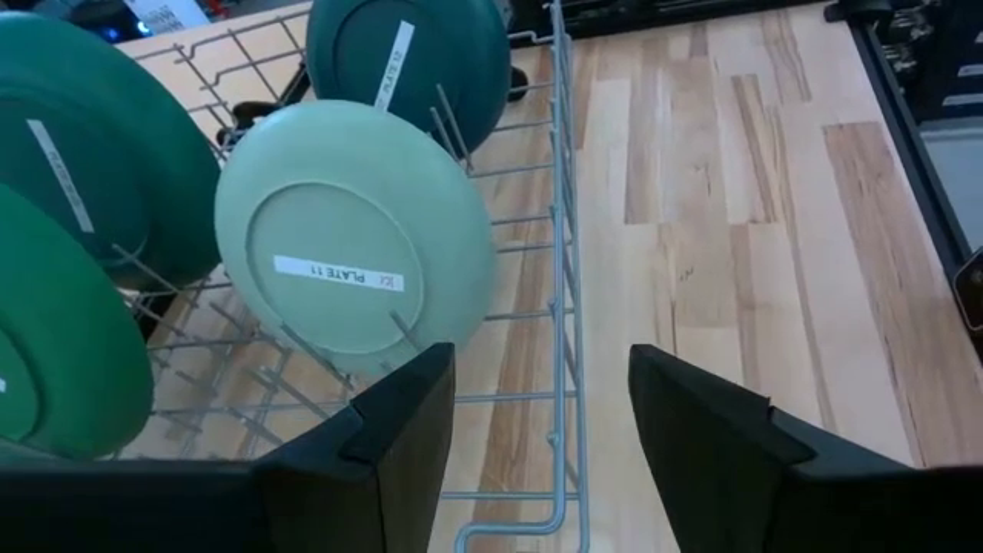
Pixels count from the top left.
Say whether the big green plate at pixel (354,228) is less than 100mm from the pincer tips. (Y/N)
N

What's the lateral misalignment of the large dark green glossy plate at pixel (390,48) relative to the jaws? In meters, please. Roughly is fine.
left 0.10m

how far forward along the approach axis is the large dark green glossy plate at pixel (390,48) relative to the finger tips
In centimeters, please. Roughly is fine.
about 38cm

